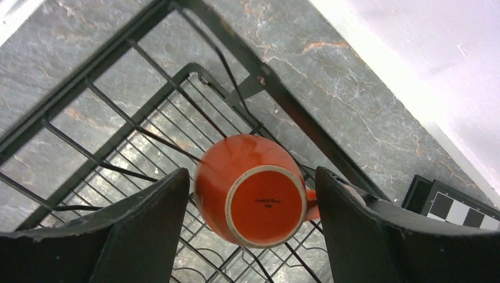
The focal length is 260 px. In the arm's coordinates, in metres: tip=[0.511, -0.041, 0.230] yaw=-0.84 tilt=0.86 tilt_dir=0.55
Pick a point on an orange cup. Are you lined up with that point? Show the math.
Orange cup: at (256, 203)
Where the gripper would land if it went straight down: (250, 174)
Error right in the picture ≈ -0.005 m, after correcting for the viewing angle (in raw pixels, the point is right of the landing spot)
Error up in the picture ≈ -0.007 m
Picture right, in the arm's axes = (cos(yaw), sin(yaw)) = (cos(-0.84), sin(-0.84)) = (0.667, -0.745)
Picture up, in the arm's axes = (-sin(yaw), cos(yaw)) = (0.745, 0.667)
Move = error right × picture right + error up × picture up = -0.005 × (0.667, -0.745) + (-0.007) × (0.745, 0.667) = (-0.009, -0.001) m
Goal = tip + move = (0.511, -0.041) + (-0.009, -0.001) = (0.502, -0.042) m
Distance to move = √((-0.009)² + (-0.001)²) = 0.009 m
Lined up (within 0.02 m)? 0.009 < 0.02, so yes
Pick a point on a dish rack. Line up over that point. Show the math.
Dish rack: at (155, 134)
Where the gripper would land if it went straight down: (250, 174)
Error right in the picture ≈ -0.086 m
Error up in the picture ≈ 0.023 m
Picture right, in the arm's axes = (cos(yaw), sin(yaw)) = (cos(-0.84), sin(-0.84)) = (0.667, -0.745)
Picture up, in the arm's axes = (-sin(yaw), cos(yaw)) = (0.745, 0.667)
Move = error right × picture right + error up × picture up = -0.086 × (0.667, -0.745) + 0.023 × (0.745, 0.667) = (-0.040, 0.079) m
Goal = tip + move = (0.511, -0.041) + (-0.040, 0.079) = (0.471, 0.038) m
Distance to move = √((-0.040)² + 0.079²) = 0.089 m
Lined up already (within 0.02 m)? 0.089 ≥ 0.02, so no
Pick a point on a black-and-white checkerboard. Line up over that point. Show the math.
Black-and-white checkerboard: at (450, 210)
Where the gripper would land if it went straight down: (250, 174)
Error right in the picture ≈ 0.359 m
Error up in the picture ≈ -0.101 m
Picture right, in the arm's axes = (cos(yaw), sin(yaw)) = (cos(-0.84), sin(-0.84)) = (0.667, -0.745)
Picture up, in the arm's axes = (-sin(yaw), cos(yaw)) = (0.745, 0.667)
Move = error right × picture right + error up × picture up = 0.359 × (0.667, -0.745) + (-0.101) × (0.745, 0.667) = (0.164, -0.335) m
Goal = tip + move = (0.511, -0.041) + (0.164, -0.335) = (0.675, -0.376) m
Distance to move = √(0.164² + (-0.335)²) = 0.373 m
Lined up already (within 0.02 m)? 0.373 ≥ 0.02, so no
